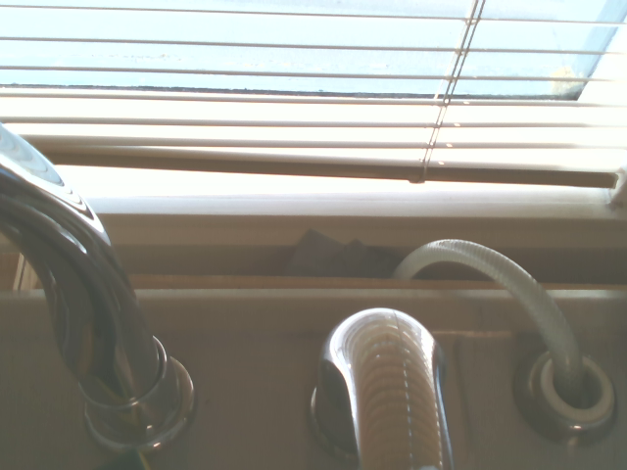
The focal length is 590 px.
Input: Would the spot at pixel (287, 343) be more than 200 mm from the camera in this shot? (yes/no)
Output: Yes
Input: Give me the direct distance from the spot at pixel (287, 343) to the spot at pixel (267, 407). Report lengths in mm. Use a full sentence.
Output: Taking depth into account, the spot at pixel (287, 343) and the spot at pixel (267, 407) are 46 mm apart.
Input: From this vantage point, how far off is the spot at pixel (296, 369), in mm? Use a full sentence.
Output: The distance from the camera to the spot at pixel (296, 369) is 410 mm.
